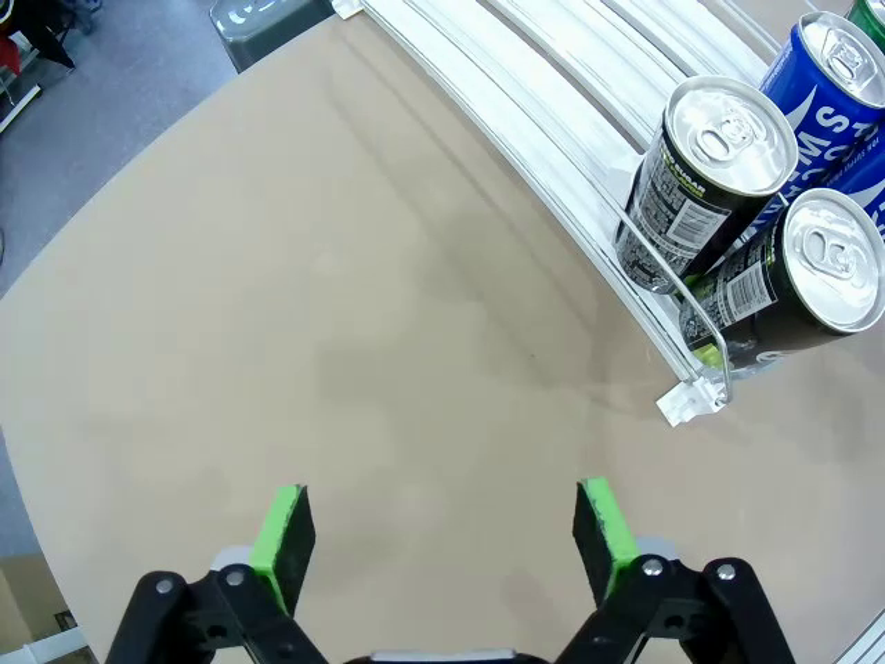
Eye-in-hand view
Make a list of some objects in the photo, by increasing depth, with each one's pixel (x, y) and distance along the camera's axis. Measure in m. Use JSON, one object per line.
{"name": "black soda can", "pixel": [816, 275], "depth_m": 0.131}
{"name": "black soda can", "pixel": [721, 150], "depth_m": 0.142}
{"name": "white metal rack", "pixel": [575, 161], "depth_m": 0.273}

